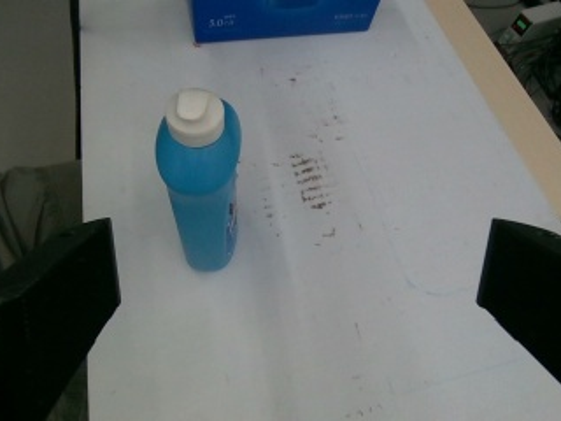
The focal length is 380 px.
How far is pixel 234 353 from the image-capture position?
1.095 feet

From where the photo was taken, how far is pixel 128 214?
1.241 feet

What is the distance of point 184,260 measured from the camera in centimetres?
36.5

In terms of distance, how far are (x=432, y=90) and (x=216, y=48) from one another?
0.288 metres

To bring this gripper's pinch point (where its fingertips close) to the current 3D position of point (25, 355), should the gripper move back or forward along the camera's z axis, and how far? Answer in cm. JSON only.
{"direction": "back", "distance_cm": 5.4}

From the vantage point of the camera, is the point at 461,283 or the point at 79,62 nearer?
the point at 461,283

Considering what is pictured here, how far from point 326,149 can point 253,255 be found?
155 millimetres

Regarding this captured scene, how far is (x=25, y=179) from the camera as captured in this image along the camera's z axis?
1.608ft

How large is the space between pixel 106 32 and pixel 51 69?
3.248 feet

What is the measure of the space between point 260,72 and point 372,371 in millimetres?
365

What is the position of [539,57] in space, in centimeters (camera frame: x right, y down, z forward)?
(102.7, -61.1, 155.6)

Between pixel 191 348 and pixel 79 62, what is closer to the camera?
pixel 191 348

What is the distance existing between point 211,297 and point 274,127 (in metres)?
0.211

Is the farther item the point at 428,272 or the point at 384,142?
the point at 384,142

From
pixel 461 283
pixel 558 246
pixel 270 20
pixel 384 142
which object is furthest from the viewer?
pixel 270 20

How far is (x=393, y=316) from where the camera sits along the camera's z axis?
1.201 ft

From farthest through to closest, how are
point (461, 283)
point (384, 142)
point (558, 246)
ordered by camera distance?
point (384, 142), point (461, 283), point (558, 246)

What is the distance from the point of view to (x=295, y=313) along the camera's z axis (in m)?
0.356

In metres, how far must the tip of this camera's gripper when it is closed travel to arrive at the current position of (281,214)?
0.286

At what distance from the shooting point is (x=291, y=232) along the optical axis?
39.2 centimetres

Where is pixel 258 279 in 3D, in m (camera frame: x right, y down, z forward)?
(-0.021, 0.066, 0.365)

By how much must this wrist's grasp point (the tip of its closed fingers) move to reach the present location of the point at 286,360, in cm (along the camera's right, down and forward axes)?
(0.2, 12.6, 22.4)

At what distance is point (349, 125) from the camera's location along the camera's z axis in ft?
1.522

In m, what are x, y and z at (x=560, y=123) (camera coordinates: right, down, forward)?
(1.035, -0.322, 1.453)

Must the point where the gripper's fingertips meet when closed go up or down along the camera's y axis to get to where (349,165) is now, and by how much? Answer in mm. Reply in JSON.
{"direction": "up", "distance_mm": 57}

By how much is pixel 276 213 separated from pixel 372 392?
0.188 m

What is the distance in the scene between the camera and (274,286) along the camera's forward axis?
364 millimetres
